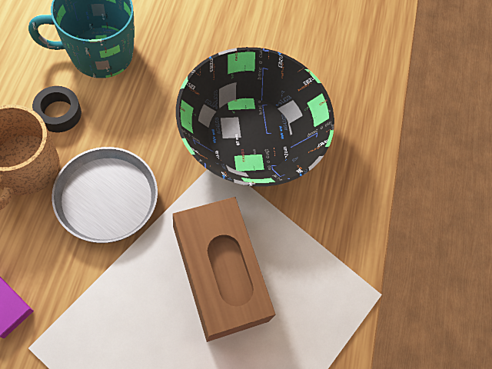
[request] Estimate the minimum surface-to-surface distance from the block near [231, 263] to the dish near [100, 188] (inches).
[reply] 0.9
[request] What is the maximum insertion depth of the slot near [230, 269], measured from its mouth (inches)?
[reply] 0.4
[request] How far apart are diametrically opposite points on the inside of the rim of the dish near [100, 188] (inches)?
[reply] 4.0
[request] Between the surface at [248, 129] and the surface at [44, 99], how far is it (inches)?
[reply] 9.0
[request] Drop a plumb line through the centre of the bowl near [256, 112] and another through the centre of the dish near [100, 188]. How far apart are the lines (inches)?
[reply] 6.8
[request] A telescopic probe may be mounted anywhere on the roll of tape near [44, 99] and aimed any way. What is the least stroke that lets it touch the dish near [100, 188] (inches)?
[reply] 1.6
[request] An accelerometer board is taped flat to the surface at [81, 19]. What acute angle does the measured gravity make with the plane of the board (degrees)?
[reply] 7
